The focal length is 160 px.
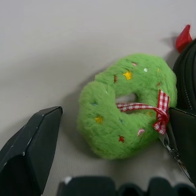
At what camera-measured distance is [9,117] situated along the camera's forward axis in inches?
3.83

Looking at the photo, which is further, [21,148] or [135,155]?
[135,155]

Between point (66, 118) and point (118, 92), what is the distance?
3.7cm

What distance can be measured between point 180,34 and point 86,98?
11.4 centimetres

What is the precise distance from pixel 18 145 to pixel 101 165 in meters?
0.050

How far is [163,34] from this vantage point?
0.150m

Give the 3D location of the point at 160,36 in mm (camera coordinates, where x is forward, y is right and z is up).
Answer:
(148, 58, 57)

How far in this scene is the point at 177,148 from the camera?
0.084m

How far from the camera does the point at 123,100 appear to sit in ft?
0.355

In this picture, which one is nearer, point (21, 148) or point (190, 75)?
point (21, 148)

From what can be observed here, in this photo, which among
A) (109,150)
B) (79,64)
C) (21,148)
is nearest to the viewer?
(21,148)

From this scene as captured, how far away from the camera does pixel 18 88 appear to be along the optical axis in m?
0.106

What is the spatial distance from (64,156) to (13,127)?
0.112ft

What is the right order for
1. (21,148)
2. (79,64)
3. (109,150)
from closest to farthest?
1. (21,148)
2. (109,150)
3. (79,64)

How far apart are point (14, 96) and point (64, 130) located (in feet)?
0.128

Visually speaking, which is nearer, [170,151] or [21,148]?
[21,148]

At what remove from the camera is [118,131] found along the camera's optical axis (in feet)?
0.278

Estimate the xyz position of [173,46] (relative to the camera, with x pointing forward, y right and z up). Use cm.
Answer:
(14.7, 7.0, 4.8)

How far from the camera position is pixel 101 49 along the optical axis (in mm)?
129

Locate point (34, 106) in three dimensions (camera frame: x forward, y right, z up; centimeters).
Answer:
(10.2, -4.0, -0.6)

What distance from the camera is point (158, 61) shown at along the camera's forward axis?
0.344 feet

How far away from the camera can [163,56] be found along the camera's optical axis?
14.0 centimetres

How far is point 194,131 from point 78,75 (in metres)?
0.080
